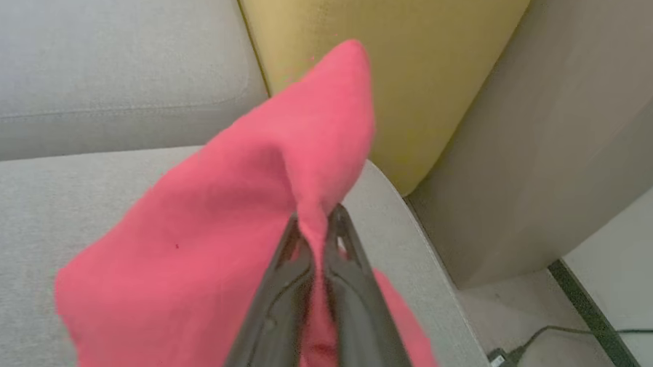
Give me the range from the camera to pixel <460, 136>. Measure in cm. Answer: About 63.6 cm.
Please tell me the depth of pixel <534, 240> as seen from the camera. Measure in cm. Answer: Maybe 62.9 cm.
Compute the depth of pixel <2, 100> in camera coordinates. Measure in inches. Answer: Approximately 15.8 in.
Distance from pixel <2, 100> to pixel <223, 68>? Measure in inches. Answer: roughly 10.7 in
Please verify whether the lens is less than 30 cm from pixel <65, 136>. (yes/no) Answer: no
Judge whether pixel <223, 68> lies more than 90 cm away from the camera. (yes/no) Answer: no
